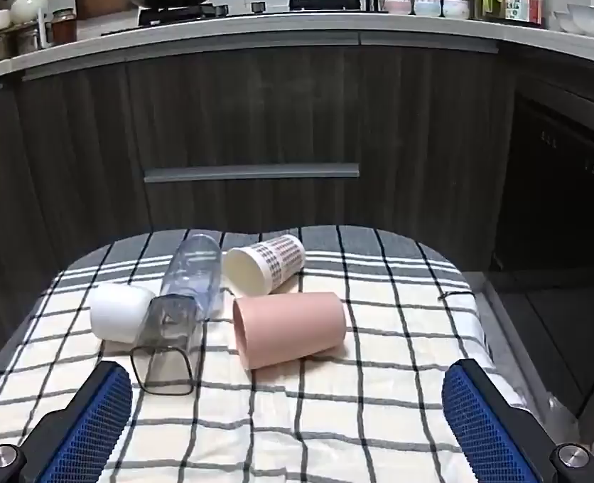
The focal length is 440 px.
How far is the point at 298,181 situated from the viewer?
3.801 feet

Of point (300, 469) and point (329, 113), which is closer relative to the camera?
point (300, 469)

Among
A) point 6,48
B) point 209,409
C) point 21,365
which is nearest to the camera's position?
point 209,409

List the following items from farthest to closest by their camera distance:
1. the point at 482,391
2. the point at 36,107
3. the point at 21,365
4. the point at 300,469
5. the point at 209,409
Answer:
the point at 36,107, the point at 21,365, the point at 209,409, the point at 300,469, the point at 482,391

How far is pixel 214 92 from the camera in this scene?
1.048 meters

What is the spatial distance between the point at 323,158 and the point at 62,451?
42.96 inches

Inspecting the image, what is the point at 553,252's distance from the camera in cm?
83.3

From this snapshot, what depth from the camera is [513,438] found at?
0.077 m

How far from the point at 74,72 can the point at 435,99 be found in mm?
954

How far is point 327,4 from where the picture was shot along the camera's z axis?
110.6cm

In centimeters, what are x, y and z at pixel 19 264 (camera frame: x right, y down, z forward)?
(-82.2, 6.5, 111.3)

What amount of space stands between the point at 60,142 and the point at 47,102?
12.6 cm

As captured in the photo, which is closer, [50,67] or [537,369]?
[537,369]

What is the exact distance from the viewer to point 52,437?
74mm

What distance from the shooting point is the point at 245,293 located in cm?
54.8

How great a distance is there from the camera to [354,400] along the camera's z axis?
0.401m

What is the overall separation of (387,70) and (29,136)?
1.028 m

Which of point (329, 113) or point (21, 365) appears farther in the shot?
point (329, 113)

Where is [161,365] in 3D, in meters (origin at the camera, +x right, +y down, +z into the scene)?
(-0.146, 0.134, 0.445)

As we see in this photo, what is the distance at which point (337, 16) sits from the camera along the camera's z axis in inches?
36.52

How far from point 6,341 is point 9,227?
0.329m

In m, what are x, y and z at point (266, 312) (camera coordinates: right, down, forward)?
(-0.030, 0.069, 0.421)

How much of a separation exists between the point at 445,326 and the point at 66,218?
117.9cm
